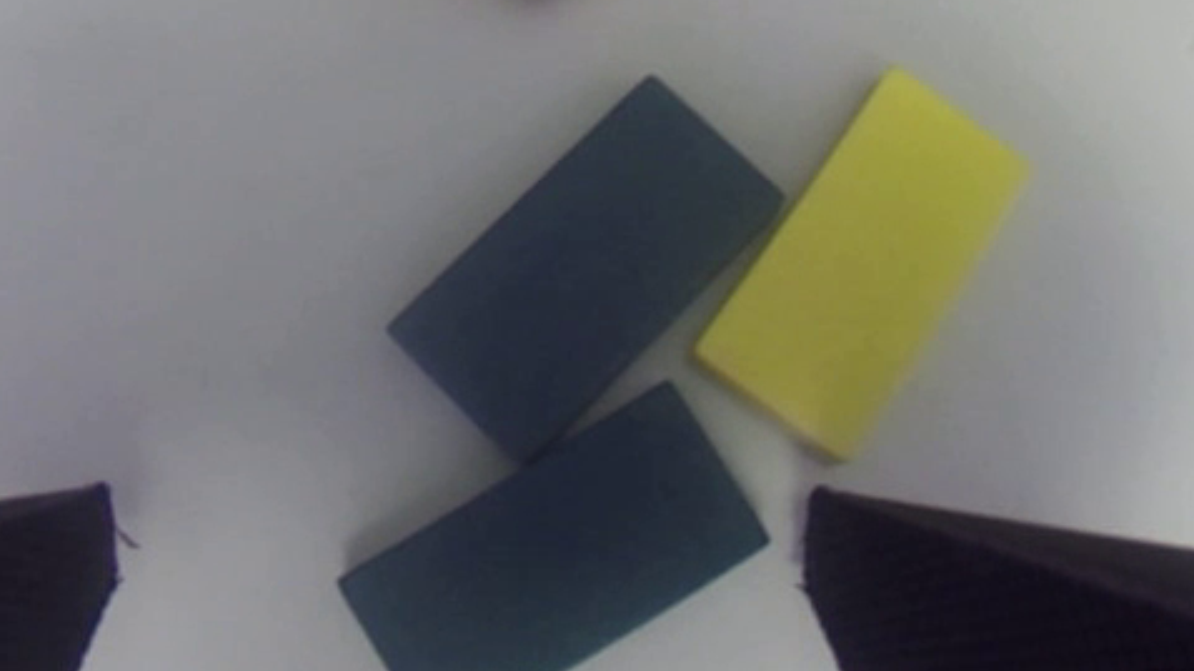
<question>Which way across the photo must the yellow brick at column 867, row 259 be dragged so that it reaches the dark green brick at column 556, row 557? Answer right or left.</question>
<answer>left</answer>
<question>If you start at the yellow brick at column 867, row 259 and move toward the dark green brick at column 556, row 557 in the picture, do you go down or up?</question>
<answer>down</answer>
